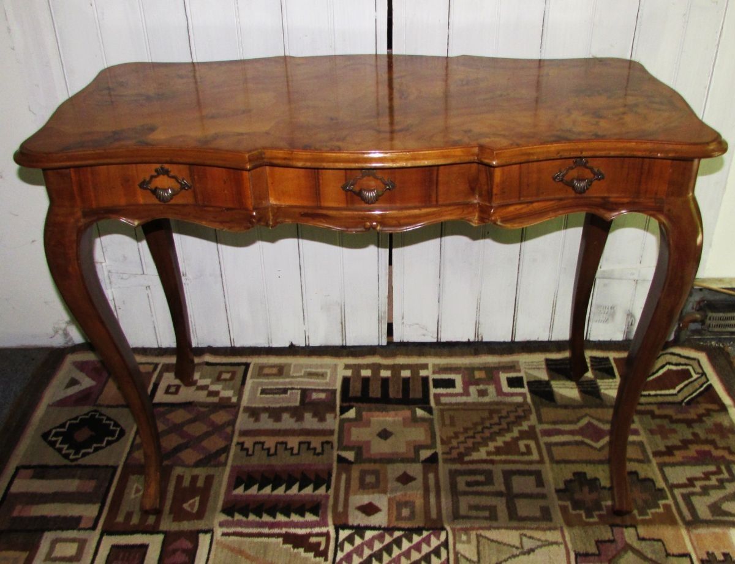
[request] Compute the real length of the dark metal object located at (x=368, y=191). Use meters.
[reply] Around 0.08 metres
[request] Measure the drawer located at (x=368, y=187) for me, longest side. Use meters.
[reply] Around 0.36 metres
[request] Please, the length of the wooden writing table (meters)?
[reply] Around 1.13 metres
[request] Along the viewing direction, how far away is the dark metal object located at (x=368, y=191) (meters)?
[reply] Around 1.66 metres
